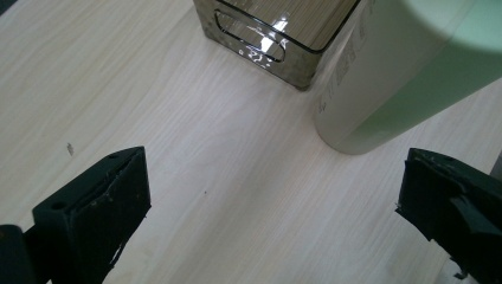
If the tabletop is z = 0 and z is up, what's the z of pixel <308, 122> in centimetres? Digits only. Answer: 0.0
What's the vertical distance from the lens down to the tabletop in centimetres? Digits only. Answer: 27.1
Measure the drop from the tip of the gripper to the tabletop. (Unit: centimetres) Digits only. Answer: 15.9
